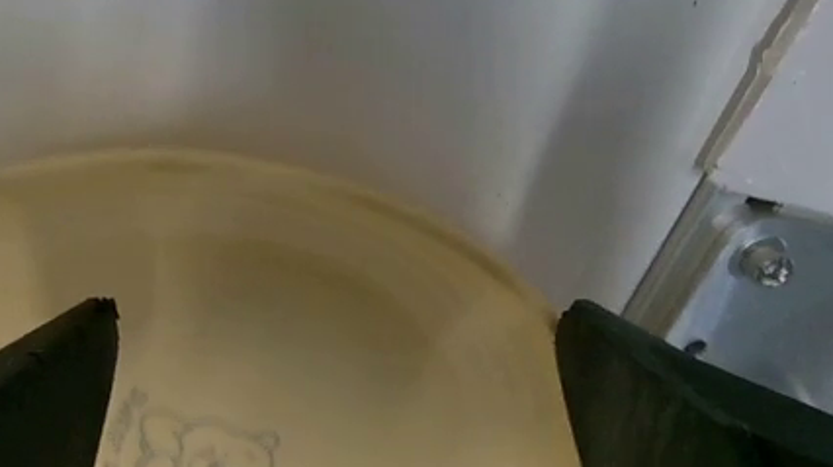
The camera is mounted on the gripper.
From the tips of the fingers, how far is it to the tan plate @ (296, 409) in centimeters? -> About 5.1 cm
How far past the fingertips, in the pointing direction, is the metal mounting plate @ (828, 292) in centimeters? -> About 0.5 cm
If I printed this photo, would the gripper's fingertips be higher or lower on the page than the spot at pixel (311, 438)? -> Higher
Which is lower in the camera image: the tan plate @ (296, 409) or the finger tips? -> The tan plate @ (296, 409)
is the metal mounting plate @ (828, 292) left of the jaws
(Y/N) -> N
